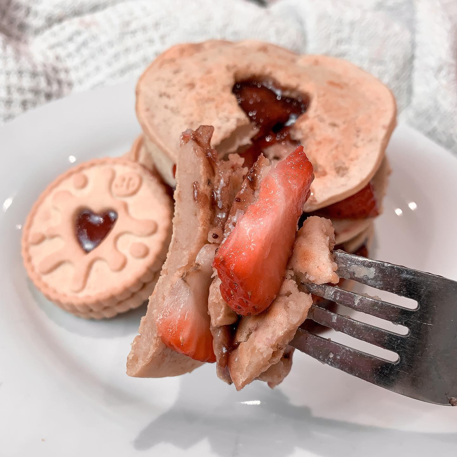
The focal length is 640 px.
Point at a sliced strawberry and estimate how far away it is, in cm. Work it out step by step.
Pixel: (265, 237)
Opposite edges: (233, 310), (302, 147)
Size in the image = sqrt((302 - 233)**2 + (310 - 147)**2) = 177 px
True size ~ 4.1 cm
Distance from the camera = focal length * true size / size in the image = 640 * 4.1 / 177 = 14.8 cm
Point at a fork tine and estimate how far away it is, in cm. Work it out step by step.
Pixel: (363, 303)
Opposite edges: (305, 284), (411, 317)
Size in the image = sqrt((411 - 305)**2 + (317 - 284)**2) = 111 px
True size ~ 2.7 cm
Distance from the camera = focal length * true size / size in the image = 640 * 2.7 / 111 = 15.6 cm
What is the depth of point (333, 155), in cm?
20.3
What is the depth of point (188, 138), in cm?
15.4
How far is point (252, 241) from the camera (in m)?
0.14
